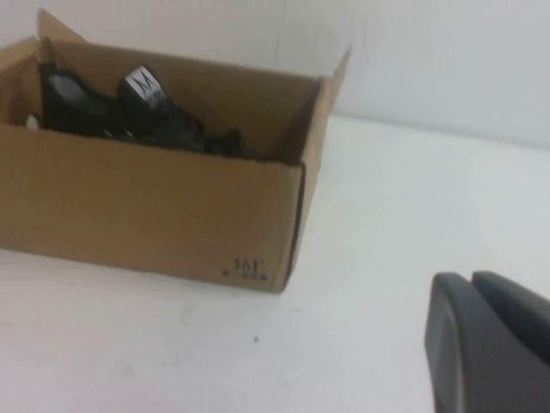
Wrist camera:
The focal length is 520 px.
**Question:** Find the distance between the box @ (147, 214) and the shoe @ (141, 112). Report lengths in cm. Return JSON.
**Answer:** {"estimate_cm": 14.4}

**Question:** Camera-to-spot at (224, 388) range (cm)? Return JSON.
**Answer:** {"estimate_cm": 33.0}

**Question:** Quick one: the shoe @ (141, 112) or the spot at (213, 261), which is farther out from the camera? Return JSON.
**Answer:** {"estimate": "shoe @ (141, 112)"}

